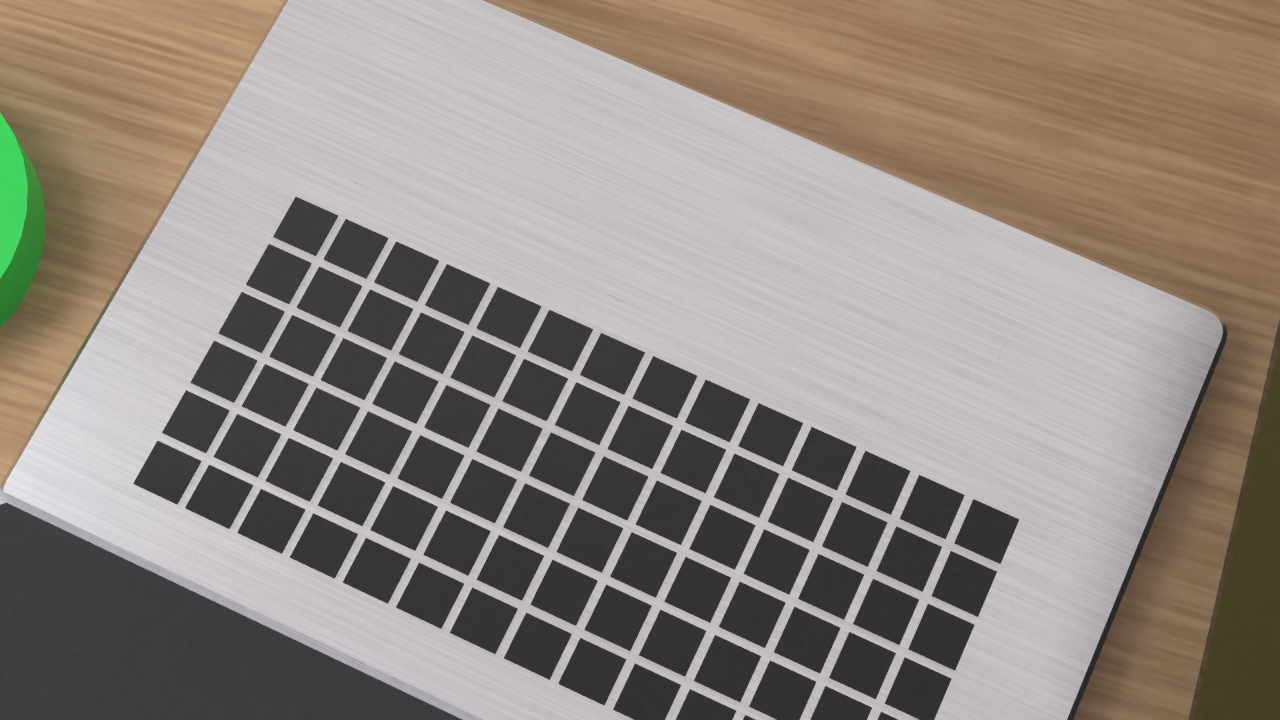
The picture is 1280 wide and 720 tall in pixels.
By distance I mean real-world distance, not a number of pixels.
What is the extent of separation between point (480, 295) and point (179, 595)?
0.139m

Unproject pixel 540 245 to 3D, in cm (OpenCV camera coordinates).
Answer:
(-3.3, -3.8, 73.6)

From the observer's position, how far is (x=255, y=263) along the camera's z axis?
28.84 inches

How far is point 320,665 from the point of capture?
2.199 ft

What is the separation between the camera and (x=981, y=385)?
2.366ft

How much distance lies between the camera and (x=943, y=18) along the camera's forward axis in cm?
77.8

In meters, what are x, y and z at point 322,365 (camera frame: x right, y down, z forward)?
(-0.104, 0.002, 0.721)

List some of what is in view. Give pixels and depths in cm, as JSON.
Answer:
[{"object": "laptop", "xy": [578, 414], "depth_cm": 71.5}]

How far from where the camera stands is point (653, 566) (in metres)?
0.699

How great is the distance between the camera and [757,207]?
29.17 inches

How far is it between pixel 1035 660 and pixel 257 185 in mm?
301

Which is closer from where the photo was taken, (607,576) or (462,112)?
(607,576)

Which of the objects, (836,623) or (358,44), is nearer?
(836,623)

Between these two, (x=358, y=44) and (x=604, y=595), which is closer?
(x=604, y=595)

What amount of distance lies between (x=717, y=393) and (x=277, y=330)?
14.7cm

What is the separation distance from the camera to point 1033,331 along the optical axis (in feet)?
2.387

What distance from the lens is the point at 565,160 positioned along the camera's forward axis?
746mm

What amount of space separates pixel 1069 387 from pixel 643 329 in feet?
0.464
